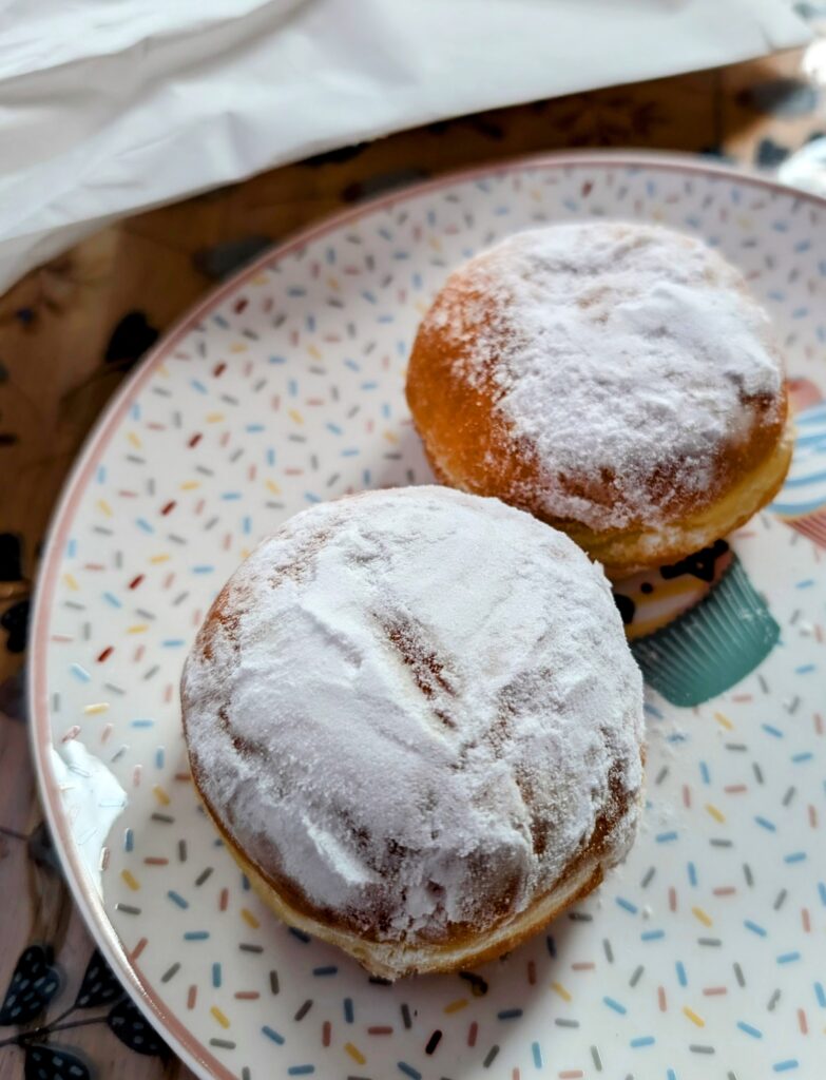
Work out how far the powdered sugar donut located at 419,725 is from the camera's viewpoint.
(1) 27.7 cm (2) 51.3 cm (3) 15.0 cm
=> 1
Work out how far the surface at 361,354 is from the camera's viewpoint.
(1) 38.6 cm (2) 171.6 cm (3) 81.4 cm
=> 1
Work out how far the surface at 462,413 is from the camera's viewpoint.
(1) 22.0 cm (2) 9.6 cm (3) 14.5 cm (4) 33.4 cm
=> 4
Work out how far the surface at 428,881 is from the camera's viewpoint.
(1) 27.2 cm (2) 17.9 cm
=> 1
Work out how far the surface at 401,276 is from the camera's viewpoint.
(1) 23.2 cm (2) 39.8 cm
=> 2
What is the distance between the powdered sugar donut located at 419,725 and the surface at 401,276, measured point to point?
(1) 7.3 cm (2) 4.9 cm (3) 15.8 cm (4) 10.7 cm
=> 3
